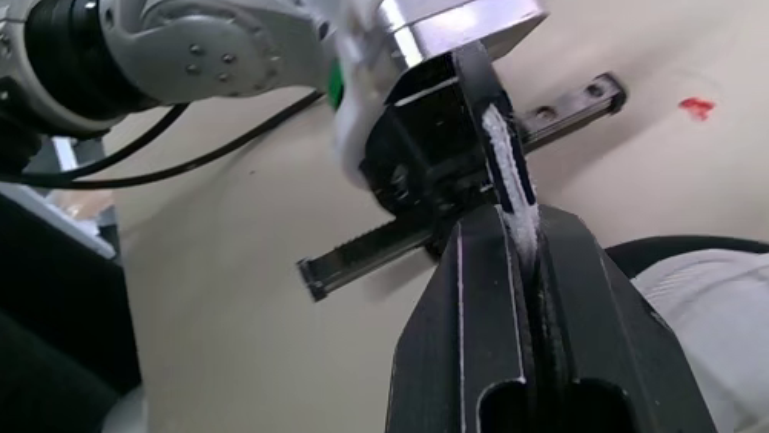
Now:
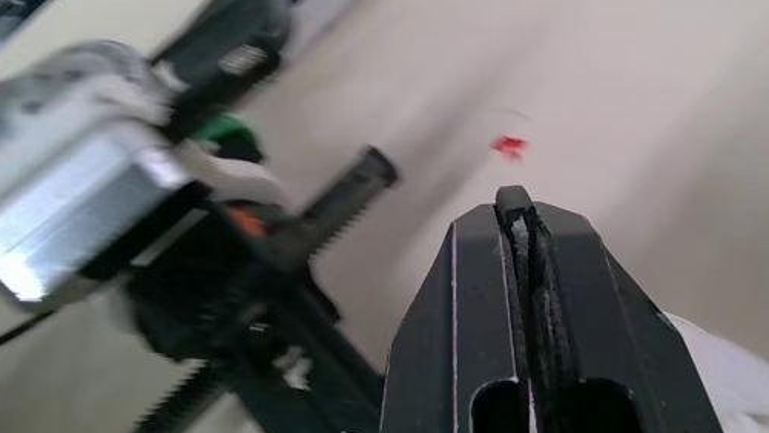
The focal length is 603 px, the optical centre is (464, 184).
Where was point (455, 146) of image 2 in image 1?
[637, 96]
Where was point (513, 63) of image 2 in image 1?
[702, 36]
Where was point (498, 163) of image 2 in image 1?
[682, 119]
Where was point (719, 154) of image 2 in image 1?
out of view
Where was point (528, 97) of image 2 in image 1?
[716, 68]
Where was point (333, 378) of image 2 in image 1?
hidden
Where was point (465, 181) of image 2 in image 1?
[646, 129]
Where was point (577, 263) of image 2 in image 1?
on the gripper
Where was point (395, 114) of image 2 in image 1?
[575, 59]
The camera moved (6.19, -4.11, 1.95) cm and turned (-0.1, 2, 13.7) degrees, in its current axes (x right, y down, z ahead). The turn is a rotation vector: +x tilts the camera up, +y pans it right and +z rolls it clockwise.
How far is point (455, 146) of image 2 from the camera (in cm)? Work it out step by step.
Same point in image 1: (637, 96)
Lens distortion: small
Corrected for the turn = (637, 96) rotated by (0.1, -2, -13.7) degrees = (589, 60)
Disparity in x = 589 - 455 = 134 px
Pixels from centre = 589 - 464 = 125 px
Depth = (focal length * move right - pixels from centre * move ahead) / disparity = (603 * 6.19 - 125 * 1.95) / 134 = (3732.57 - 243.75) / 134 = 3488.82 / 134 = 26.0 cm
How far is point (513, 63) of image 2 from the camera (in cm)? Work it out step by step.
Same point in image 1: (702, 36)
Lens distortion: small
Corrected for the turn = (702, 36) rotated by (0.1, -2, -13.7) degrees = (637, -12)
Disparity in x = 637 - 513 = 124 px
Pixels from centre = 637 - 464 = 173 px
Depth = (focal length * move right - pixels from centre * move ahead) / disparity = (603 * 6.19 - 173 * 1.95) / 124 = (3732.57 - 337.35) / 124 = 3395.22 / 124 = 27.4 cm
